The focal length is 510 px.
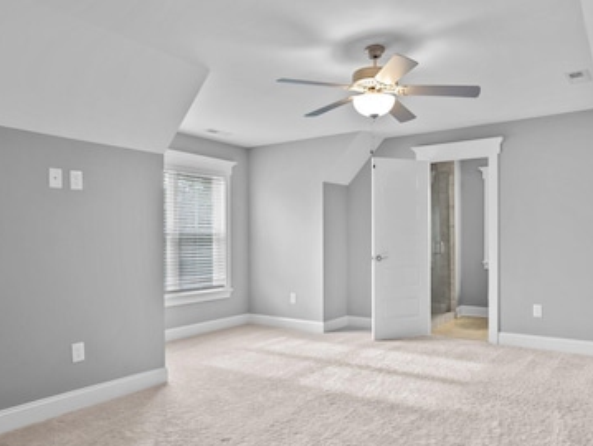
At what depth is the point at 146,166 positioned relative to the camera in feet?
13.2

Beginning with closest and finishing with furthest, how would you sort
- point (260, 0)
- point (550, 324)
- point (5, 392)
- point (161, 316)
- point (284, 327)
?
1. point (260, 0)
2. point (5, 392)
3. point (161, 316)
4. point (550, 324)
5. point (284, 327)

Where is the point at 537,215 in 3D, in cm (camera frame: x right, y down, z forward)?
(239, -7, 493)

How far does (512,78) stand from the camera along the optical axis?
3.82 meters

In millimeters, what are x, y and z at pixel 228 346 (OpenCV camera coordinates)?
(-690, 1279, 5311)

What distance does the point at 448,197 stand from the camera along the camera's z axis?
730cm

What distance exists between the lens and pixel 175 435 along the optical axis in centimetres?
300

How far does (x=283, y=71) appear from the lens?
370cm

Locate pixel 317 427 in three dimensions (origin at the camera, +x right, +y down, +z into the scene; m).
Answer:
(0.14, 1.24, 3.06)

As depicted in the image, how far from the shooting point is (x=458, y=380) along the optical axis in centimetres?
391

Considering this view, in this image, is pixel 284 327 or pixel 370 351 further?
pixel 284 327

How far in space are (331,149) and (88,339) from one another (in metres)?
3.41

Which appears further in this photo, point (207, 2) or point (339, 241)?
point (339, 241)

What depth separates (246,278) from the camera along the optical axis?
6.65 meters

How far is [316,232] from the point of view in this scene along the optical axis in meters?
6.09

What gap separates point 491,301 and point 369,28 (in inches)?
133

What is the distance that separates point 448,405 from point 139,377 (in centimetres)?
227

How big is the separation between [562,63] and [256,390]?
126 inches

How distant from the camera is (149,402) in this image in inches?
142

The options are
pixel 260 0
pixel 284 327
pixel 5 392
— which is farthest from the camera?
pixel 284 327

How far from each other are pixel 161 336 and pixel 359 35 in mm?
2688

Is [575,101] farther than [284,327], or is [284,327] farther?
[284,327]

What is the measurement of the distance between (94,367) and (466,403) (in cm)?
259
